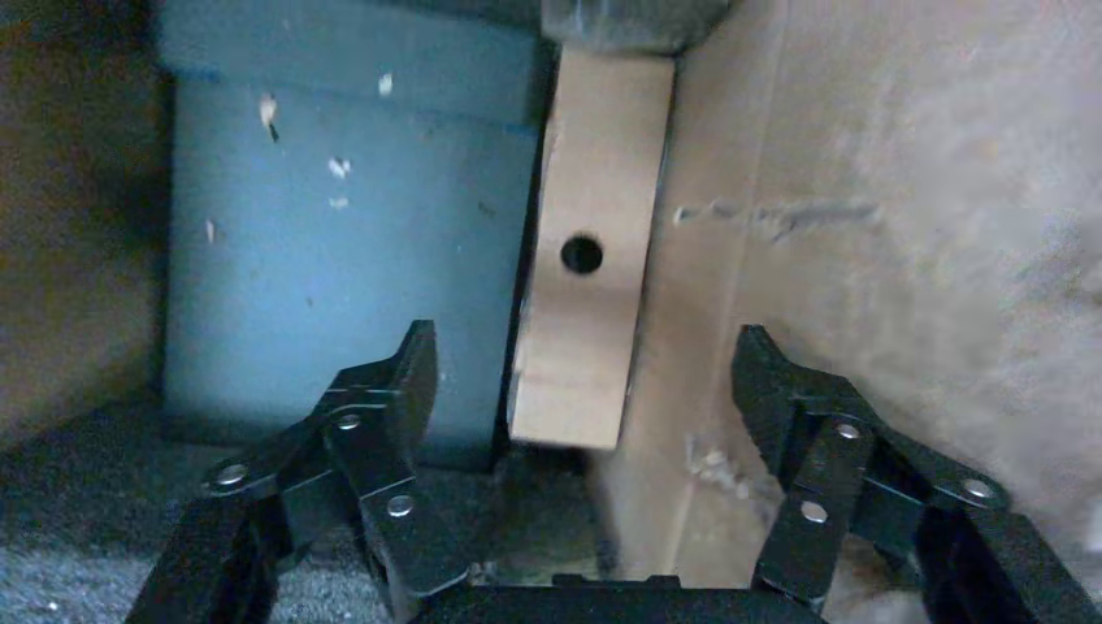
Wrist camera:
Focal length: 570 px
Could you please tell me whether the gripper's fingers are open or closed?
The gripper's fingers are open, with a gap between them.
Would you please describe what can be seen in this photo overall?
A black two-fingered gripper is at the bottom of a slightly blurry view. Ahead of it are a blue-green box-like object with small pale specks on it and a narrow tan piece with a round dark hole. A worn brown surface that looks like cardboard fills the right side, and dark speckled material is visible at the lower left.
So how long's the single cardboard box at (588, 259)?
Around 18.0 cm long.
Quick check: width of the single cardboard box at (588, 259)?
Around 5.1 cm, I'd say.
